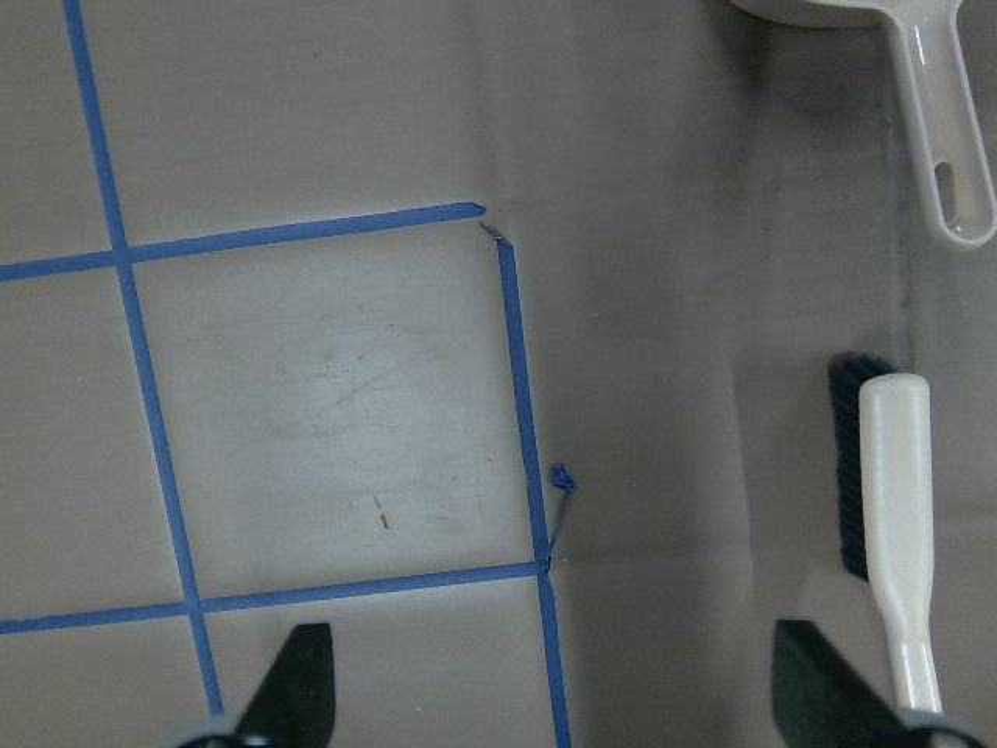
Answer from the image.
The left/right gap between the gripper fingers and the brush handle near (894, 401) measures 0.208 m to the right.
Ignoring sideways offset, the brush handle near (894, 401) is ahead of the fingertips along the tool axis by 0.254 m.
